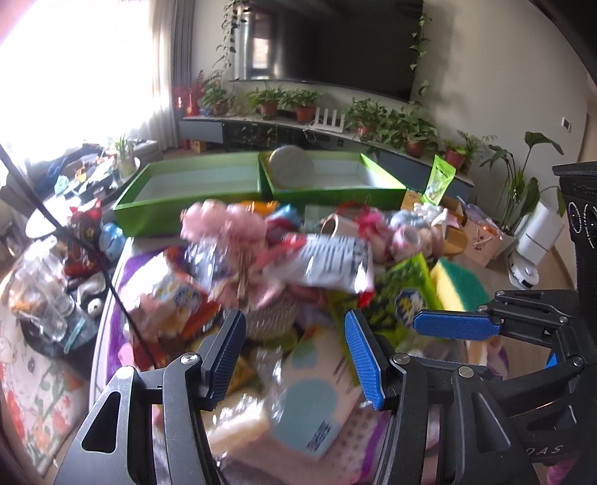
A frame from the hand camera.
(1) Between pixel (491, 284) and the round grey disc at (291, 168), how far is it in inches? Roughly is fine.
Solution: Somewhere around 56 inches.
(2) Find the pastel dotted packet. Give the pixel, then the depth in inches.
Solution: (313, 392), 7 inches
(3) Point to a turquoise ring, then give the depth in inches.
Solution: I can't see the turquoise ring here.
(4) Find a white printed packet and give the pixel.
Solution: (336, 265)
